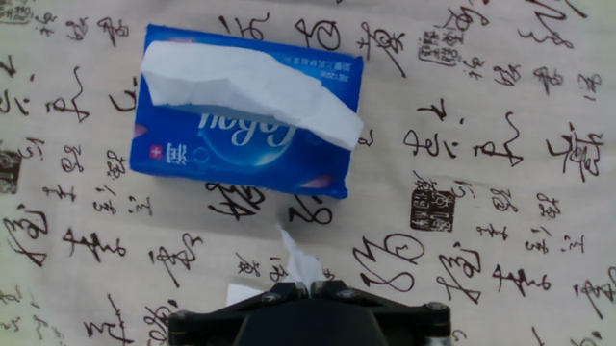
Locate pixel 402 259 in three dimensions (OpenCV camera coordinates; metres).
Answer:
(0.066, 0.059, 0.316)

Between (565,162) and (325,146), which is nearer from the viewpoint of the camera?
(325,146)

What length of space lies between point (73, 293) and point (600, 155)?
39.3 centimetres

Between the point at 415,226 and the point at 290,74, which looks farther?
the point at 415,226

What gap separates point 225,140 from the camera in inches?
10.47

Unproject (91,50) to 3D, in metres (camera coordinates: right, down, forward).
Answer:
(-0.158, -0.093, 0.314)

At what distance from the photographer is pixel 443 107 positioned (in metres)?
0.31

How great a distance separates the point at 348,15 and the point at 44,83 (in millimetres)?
225

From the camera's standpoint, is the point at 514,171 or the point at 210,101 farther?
the point at 514,171

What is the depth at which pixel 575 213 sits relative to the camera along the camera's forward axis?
0.31 metres

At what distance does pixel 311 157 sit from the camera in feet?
0.87

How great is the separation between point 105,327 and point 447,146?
11.06 inches

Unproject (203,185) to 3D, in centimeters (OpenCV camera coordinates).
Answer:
(-7.9, 0.5, 31.8)

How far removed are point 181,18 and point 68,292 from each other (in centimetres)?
21.5

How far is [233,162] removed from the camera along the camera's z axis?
268mm

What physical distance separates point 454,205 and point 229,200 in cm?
16.3

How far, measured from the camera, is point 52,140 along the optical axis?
316 millimetres

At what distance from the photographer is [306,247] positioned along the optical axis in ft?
1.04

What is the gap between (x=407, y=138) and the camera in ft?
1.03

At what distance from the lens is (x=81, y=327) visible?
318 mm

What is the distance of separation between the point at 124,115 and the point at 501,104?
27.2cm
